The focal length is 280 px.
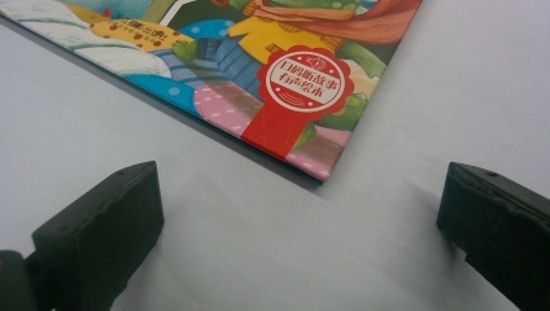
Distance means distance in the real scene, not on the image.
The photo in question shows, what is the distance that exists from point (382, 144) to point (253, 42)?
6.9cm

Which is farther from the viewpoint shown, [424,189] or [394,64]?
[394,64]

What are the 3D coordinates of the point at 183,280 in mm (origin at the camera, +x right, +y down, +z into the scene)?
(-28, 39, 87)

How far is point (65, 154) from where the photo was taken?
107 millimetres

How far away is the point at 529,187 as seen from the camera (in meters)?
0.102

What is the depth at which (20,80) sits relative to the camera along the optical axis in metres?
0.124

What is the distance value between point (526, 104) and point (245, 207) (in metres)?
0.125

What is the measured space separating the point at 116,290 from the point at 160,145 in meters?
0.057

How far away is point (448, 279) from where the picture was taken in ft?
0.288

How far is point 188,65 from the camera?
116 mm

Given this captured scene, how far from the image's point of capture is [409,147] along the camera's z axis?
0.358 ft

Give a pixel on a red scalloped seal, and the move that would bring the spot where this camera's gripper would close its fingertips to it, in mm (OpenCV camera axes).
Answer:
(305, 84), offset (3, -34, -2)

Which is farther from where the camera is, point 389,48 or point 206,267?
point 389,48

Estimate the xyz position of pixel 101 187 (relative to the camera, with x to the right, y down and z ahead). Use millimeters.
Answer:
(-42, 8, 68)

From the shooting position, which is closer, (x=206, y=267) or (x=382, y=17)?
(x=206, y=267)

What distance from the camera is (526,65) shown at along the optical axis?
0.423 feet

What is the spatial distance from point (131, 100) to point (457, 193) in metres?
0.123

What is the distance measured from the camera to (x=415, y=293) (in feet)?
0.281
